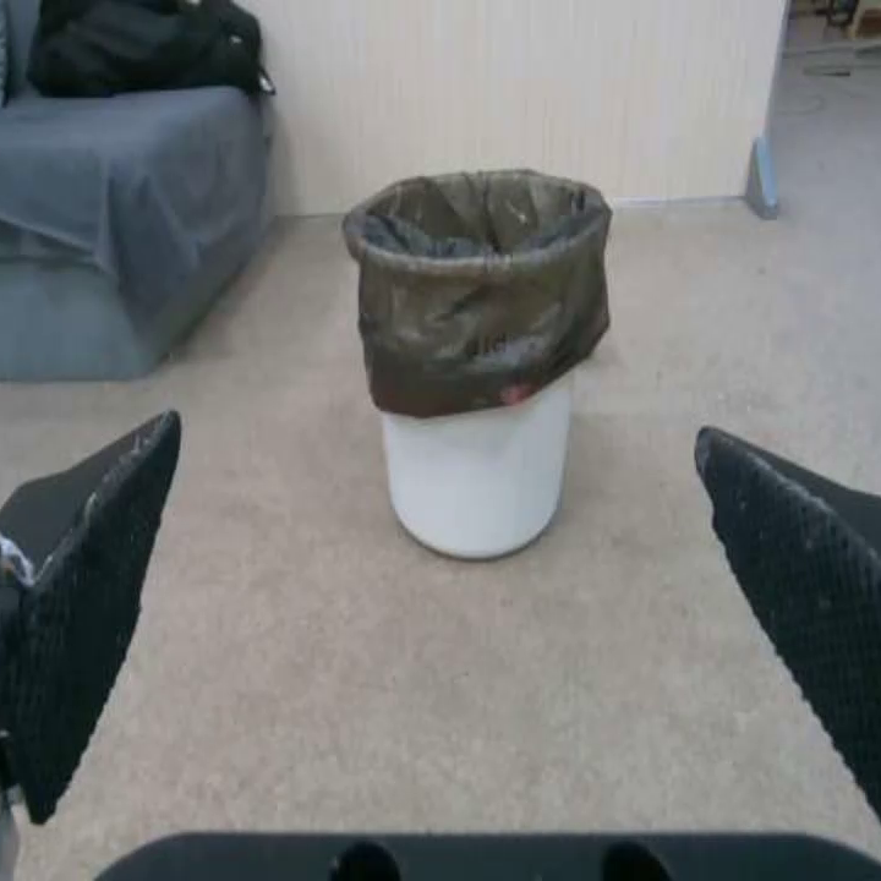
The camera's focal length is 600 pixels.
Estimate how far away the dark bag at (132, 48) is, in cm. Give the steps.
Physical span: about 52.8 cm
Opposite edges: (32, 48), (261, 48)
Apparent span = 261 - 32 = 229 px
Depth = focal length * physical span / apparent span = 600 * 52.8 / 229 = 138.3 cm
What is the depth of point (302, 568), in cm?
63.4
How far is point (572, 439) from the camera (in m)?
0.747
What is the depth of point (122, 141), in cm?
88.7
